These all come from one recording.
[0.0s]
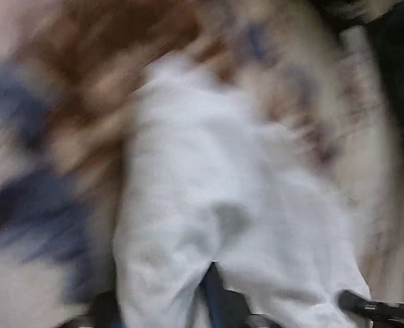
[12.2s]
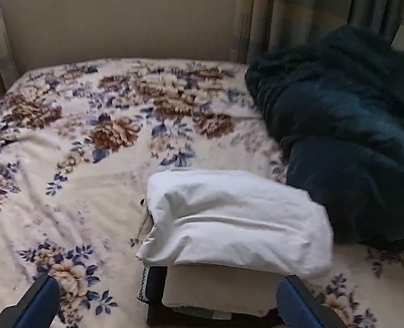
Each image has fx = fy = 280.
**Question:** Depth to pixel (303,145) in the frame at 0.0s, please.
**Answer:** That's 24.5 centimetres.

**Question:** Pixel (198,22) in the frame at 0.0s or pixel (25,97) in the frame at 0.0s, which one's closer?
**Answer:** Pixel (25,97) in the frame at 0.0s is closest.

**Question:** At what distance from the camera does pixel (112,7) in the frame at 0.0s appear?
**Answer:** Its depth is about 11.7 centimetres.

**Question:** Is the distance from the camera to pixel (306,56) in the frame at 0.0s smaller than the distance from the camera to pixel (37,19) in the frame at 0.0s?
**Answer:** Nope

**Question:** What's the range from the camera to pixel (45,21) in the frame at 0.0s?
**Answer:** I'd say 9.4 centimetres.

